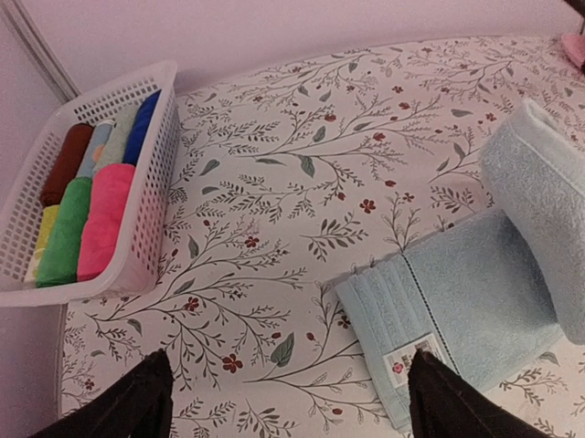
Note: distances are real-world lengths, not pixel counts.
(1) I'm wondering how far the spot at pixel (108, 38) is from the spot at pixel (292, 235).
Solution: 45.8 cm
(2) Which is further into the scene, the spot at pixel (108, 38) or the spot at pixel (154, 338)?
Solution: The spot at pixel (108, 38) is further.
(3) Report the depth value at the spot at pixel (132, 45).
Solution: Estimated at 43.6 cm.
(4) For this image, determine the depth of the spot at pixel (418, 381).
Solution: Close to 8.5 cm.
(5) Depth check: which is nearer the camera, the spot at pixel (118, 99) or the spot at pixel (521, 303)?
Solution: The spot at pixel (521, 303), I think.
